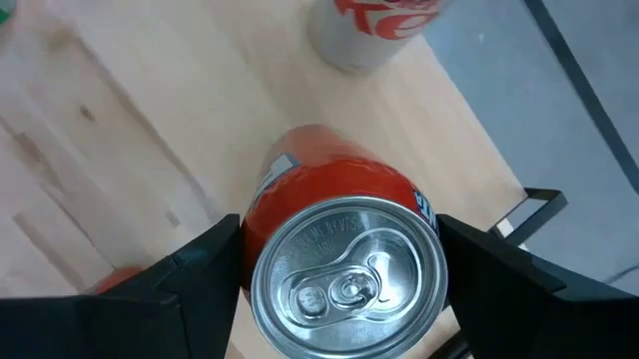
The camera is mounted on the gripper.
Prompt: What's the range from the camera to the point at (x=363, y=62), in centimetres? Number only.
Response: 20.9

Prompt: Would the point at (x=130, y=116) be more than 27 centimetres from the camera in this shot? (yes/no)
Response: Yes

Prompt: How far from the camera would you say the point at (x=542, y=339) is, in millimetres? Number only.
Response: 62

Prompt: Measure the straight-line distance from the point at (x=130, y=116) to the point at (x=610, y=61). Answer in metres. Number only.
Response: 1.859

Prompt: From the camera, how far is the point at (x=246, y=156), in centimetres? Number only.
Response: 23.0

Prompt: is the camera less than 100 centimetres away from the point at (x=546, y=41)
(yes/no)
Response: No

